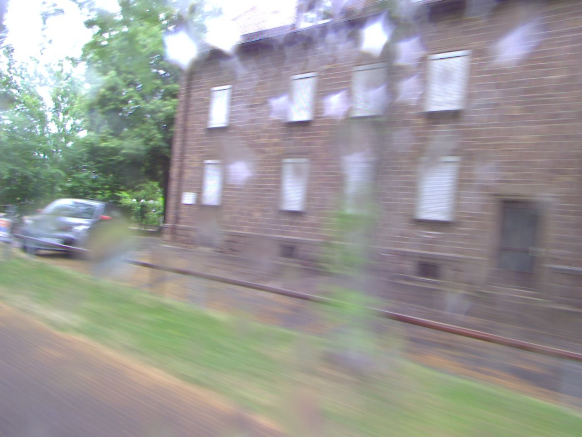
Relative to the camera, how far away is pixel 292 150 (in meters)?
15.8

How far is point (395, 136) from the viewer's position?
12.7ft

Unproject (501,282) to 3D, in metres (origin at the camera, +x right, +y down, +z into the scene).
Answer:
(6.04, 1.76, 11.37)

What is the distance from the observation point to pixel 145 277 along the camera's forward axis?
30.2 ft

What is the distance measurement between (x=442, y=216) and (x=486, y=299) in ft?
9.24

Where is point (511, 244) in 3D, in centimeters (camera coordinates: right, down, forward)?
(631, 70, 1132)

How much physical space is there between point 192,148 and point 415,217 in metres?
10.9

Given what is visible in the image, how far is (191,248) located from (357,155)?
8.65 metres

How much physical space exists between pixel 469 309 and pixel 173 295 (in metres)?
6.24

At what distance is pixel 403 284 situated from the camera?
12.5 meters

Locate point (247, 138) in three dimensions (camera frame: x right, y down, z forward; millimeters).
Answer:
(-1768, -3128, 17198)

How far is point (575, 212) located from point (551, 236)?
2.66 ft

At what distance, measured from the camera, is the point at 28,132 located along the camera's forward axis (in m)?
20.5

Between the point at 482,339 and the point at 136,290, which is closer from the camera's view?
the point at 482,339

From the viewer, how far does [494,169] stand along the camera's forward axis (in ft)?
37.9

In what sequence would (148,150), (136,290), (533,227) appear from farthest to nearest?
(148,150) → (533,227) → (136,290)

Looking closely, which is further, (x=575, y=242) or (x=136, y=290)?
(x=575, y=242)

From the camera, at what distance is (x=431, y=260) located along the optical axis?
1233 cm

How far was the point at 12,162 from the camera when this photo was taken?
63.6 ft

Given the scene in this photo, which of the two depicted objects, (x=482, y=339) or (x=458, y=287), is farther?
(x=458, y=287)

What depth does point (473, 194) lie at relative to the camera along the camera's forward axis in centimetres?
1183

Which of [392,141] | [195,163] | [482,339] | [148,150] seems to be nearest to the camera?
[392,141]

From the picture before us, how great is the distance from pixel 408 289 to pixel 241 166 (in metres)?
8.52
